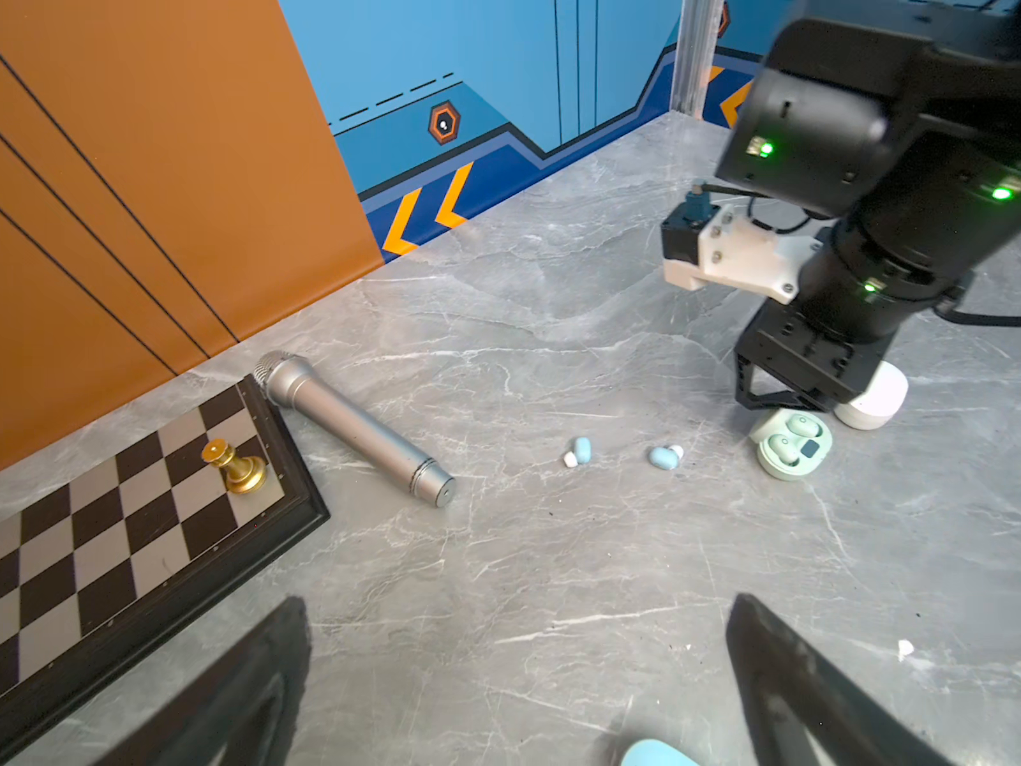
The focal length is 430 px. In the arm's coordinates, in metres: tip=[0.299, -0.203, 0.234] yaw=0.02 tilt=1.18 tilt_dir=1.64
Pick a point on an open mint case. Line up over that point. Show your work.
Open mint case: pixel (783, 461)
Spot straight below the gripper: (554, 720)
Error right in the picture ~ 0.181 m
Error up in the picture ~ 0.139 m
Picture right, in the arm's axes = (cos(yaw), sin(yaw)) = (cos(0.02), sin(0.02)) = (1.000, 0.020)
Picture up, in the arm's axes = (-sin(yaw), cos(yaw)) = (-0.020, 1.000)
Move = error right * picture right + error up * picture up = 0.181 * (1.000, 0.020) + 0.139 * (-0.020, 1.000) = (0.178, 0.143) m
New position = tip + move = (0.299, -0.203) + (0.178, 0.143) = (0.477, -0.060) m
Distance to move = sqrt(0.178**2 + 0.143**2) = 0.228 m
Lined up to begin with (within 0.02 m)? 0.228 >= 0.02, so no
